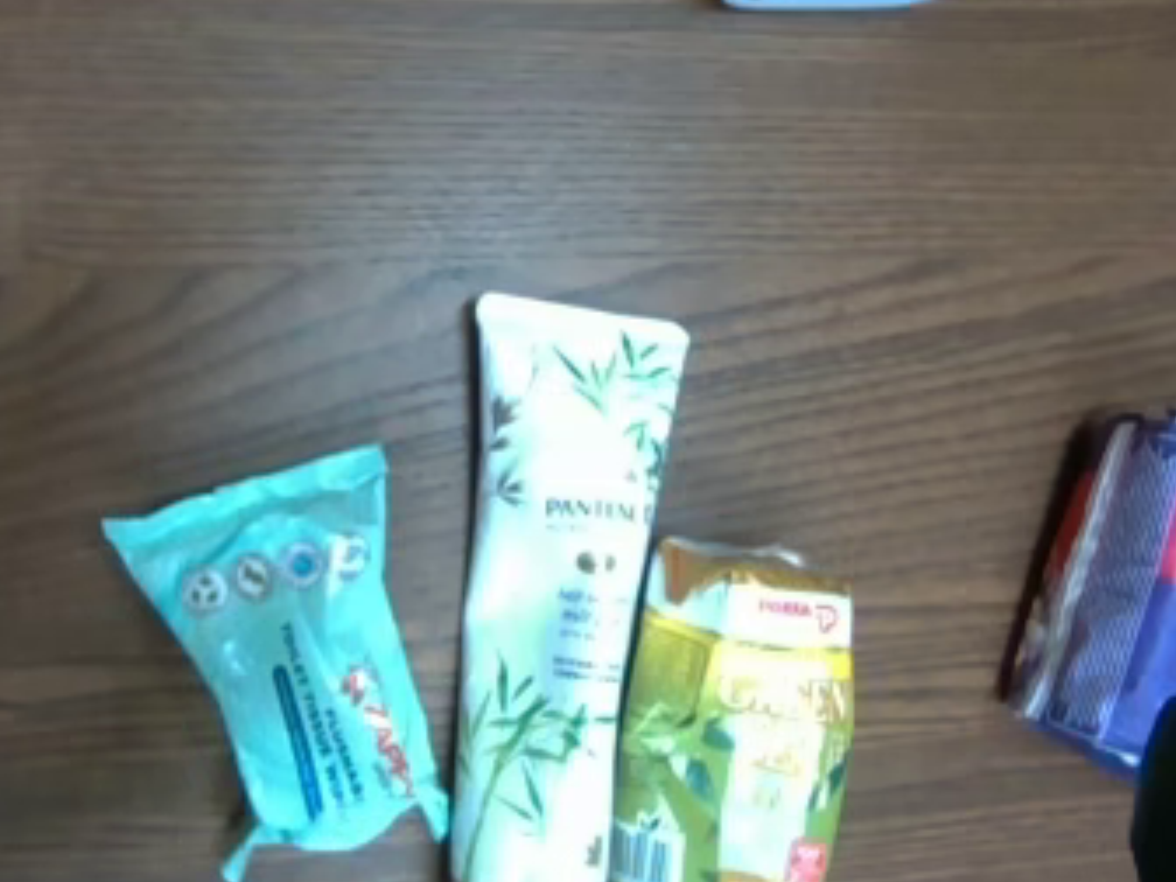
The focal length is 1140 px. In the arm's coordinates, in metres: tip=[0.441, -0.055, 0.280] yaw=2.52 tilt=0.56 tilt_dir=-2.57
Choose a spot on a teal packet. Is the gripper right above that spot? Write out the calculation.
Teal packet: pixel (257, 561)
Spot straight below the gripper: (325, 513)
Gap right in the picture ~ -0.021 m
Gap up in the picture ~ -0.014 m
Picture right, in the arm's axes = (cos(yaw), sin(yaw)) = (cos(2.52), sin(2.52)) = (-0.813, 0.582)
Picture up, in the arm's axes = (-sin(yaw), cos(yaw)) = (-0.582, -0.813)
Move = gap right * picture right + gap up * picture up = -0.021 * (-0.813, 0.582) + (-0.014) * (-0.582, -0.813) = (0.025, -0.001) m
Goal = tip + move = (0.441, -0.055) + (0.025, -0.001) = (0.466, -0.056) m
Length of the move = sqrt(0.025**2 + (-0.001)**2) = 0.025 m
Lined up (within 0.02 m)? 0.025 >= 0.02, so no
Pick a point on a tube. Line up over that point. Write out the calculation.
Tube: pixel (575, 365)
Spot straight below the gripper: (325, 513)
Gap right in the picture ~ 0.080 m
Gap up in the picture ~ 0.048 m
Picture right, in the arm's axes = (cos(yaw), sin(yaw)) = (cos(2.52), sin(2.52)) = (-0.813, 0.582)
Picture up, in the arm's axes = (-sin(yaw), cos(yaw)) = (-0.582, -0.813)
Move = gap right * picture right + gap up * picture up = 0.080 * (-0.813, 0.582) + 0.048 * (-0.582, -0.813) = (-0.093, 0.008) m
Goal = tip + move = (0.441, -0.055) + (-0.093, 0.008) = (0.348, -0.047) m
Length of the move = sqrt((-0.093)**2 + 0.008**2) = 0.093 m
Lined up already (within 0.02 m)? 0.093 >= 0.02, so no
